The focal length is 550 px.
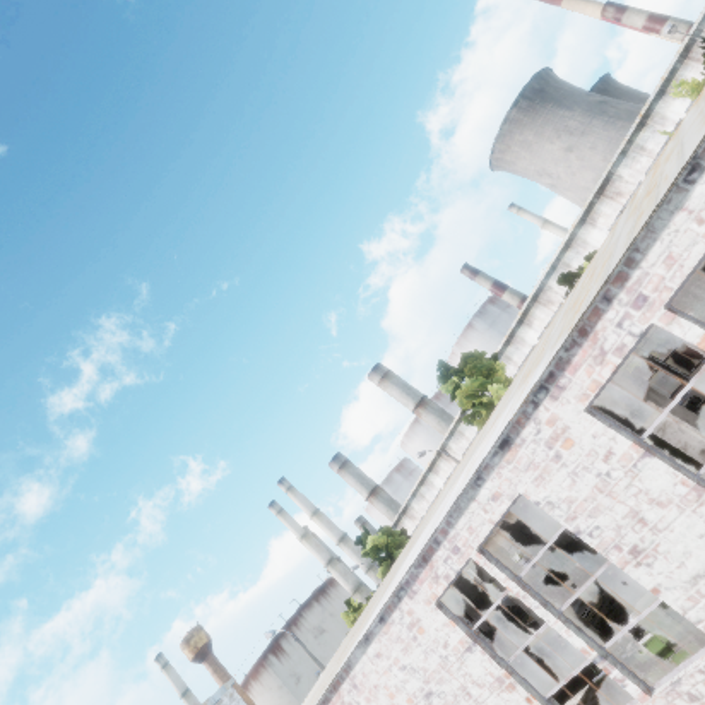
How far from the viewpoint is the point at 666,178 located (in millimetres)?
8050

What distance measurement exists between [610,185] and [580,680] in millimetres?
30829

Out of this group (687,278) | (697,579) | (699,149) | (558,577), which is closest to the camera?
(699,149)

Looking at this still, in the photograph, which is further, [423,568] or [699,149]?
[423,568]

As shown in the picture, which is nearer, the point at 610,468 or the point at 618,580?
the point at 610,468

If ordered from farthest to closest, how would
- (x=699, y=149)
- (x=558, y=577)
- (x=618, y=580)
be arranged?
(x=558, y=577)
(x=618, y=580)
(x=699, y=149)

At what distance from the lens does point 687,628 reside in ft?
35.5

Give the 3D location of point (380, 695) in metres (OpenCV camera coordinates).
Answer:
(0.51, 8.04, 14.55)

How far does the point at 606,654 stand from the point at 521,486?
310cm

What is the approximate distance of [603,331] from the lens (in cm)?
849

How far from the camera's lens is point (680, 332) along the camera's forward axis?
7.97 m

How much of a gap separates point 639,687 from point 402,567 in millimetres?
5307

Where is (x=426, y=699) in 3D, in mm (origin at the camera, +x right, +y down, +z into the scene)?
(1479, 7489, 13599)

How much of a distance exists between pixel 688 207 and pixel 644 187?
4422 millimetres

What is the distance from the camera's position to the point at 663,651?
11.4 m

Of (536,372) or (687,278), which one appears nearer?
(687,278)

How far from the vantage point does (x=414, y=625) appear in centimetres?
1299

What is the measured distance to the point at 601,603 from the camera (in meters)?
20.7

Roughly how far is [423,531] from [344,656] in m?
4.42

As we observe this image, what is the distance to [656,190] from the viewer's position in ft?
27.8

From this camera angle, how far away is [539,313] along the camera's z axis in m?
44.1

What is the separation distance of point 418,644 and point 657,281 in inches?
367

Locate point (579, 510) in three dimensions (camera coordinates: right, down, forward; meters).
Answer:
(3.52, 2.41, 9.79)
